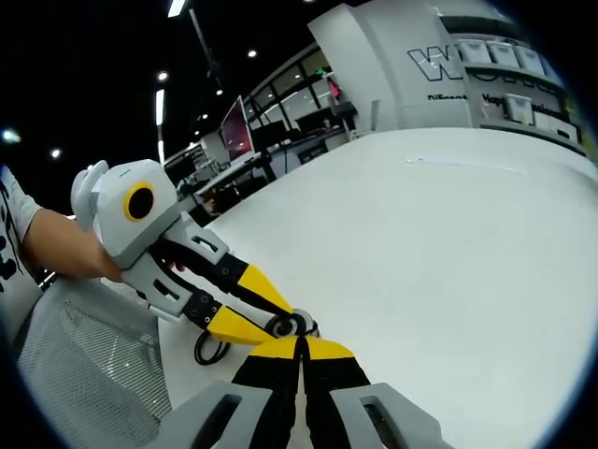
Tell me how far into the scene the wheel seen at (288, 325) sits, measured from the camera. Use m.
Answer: 0.135
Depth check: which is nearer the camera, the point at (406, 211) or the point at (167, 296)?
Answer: point at (167, 296)
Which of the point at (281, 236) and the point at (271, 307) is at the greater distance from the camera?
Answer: point at (281, 236)
